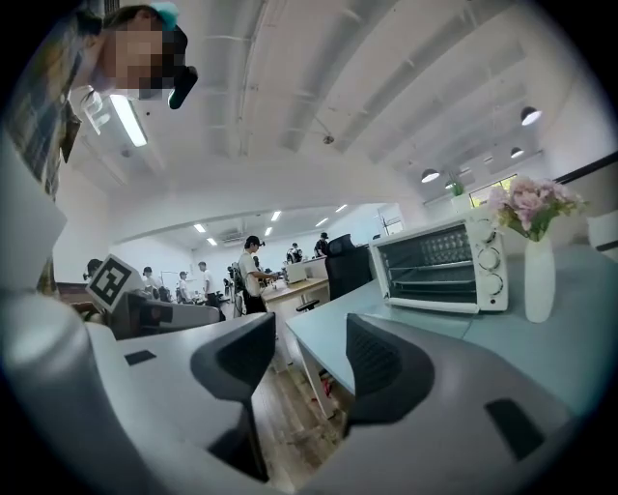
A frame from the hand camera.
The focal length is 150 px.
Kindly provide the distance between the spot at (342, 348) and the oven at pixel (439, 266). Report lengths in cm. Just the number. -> 51.9
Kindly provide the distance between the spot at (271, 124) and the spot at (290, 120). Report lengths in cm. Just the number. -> 35.2
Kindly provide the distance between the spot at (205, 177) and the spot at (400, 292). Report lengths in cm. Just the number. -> 352.1
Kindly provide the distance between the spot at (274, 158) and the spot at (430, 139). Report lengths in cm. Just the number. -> 405.1
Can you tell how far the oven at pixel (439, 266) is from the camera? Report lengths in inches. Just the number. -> 19.4
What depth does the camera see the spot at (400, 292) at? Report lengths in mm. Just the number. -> 510
